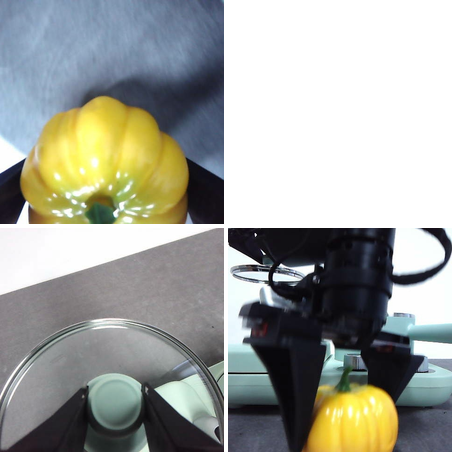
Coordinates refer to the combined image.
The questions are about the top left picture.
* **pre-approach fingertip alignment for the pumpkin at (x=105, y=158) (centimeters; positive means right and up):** [0, 3]
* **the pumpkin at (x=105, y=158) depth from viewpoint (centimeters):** 8
